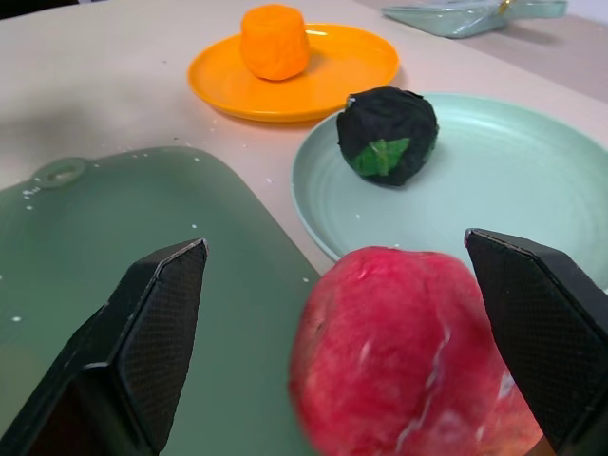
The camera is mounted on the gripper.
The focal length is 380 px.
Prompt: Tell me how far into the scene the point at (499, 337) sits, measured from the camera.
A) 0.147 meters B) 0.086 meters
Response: B)

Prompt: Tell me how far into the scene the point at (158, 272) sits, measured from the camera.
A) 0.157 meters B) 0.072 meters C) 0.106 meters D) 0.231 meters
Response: B)

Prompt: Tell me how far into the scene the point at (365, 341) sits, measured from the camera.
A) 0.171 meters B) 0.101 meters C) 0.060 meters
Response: B)

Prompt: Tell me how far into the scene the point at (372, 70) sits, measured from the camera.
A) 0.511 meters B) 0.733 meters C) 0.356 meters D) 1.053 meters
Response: C)

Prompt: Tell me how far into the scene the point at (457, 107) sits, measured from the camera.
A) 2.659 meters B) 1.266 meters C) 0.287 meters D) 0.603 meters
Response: C)

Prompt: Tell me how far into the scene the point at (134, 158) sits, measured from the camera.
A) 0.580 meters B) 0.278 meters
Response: B)

